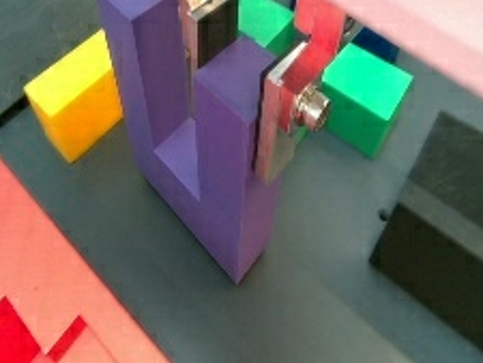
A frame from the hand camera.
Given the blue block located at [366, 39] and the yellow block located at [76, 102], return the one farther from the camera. The blue block.
